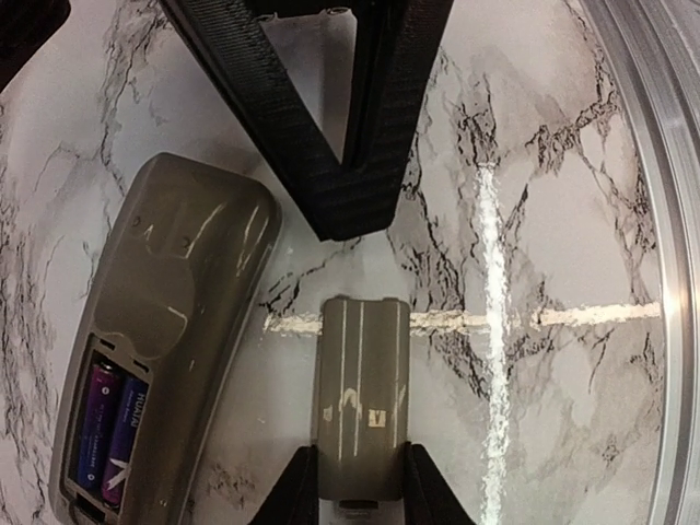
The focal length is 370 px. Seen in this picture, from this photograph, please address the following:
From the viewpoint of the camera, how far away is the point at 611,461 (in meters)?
0.091

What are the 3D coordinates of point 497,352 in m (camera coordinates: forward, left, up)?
(0.099, -0.040, -0.024)

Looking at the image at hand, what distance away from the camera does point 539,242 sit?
10.3cm

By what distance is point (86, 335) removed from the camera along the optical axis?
8.1cm

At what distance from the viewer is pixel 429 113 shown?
0.111 metres

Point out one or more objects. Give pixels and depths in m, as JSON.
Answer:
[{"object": "flat tan-grey rectangular battery cover", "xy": [361, 394], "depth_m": 0.092}, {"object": "slim plastic remote control", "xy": [175, 328], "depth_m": 0.083}]

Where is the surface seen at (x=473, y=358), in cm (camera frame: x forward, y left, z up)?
(9.9, -3.3, -2.5)

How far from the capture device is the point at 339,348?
0.095m

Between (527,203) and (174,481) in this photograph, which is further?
(527,203)

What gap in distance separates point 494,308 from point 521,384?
0.024 meters

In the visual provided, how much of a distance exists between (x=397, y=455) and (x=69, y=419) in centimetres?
9.4

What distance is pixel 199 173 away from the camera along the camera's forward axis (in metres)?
0.090

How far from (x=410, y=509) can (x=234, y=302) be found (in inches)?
2.50

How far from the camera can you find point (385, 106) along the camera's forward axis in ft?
0.225

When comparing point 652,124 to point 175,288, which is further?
point 652,124

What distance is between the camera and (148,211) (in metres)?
0.087

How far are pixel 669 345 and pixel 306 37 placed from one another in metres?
0.172

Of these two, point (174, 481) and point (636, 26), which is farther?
point (636, 26)
